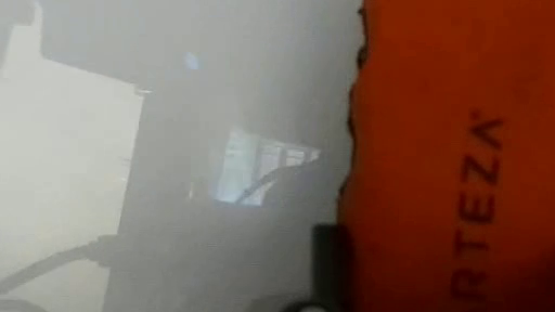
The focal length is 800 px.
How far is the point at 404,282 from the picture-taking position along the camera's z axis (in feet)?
0.505

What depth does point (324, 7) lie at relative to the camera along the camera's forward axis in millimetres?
191

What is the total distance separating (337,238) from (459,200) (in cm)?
2.5

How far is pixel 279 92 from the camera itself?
0.620 feet

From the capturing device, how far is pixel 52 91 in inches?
7.23

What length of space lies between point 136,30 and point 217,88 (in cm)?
2.3

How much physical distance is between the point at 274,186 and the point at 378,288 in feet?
0.145

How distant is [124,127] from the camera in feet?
0.607

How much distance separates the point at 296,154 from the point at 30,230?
6.3 centimetres

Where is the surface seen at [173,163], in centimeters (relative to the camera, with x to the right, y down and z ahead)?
(-2.4, 0.2, 18.6)

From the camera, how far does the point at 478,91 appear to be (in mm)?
154

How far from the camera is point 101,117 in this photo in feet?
0.606

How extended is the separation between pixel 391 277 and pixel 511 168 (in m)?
0.032

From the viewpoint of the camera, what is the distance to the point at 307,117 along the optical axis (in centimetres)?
18.9

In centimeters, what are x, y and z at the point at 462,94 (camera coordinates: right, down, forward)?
(3.6, -1.2, 15.4)

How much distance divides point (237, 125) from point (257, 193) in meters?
0.017

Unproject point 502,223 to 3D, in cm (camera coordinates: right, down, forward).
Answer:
(4.4, 1.3, 15.4)

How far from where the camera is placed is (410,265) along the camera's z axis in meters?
0.154
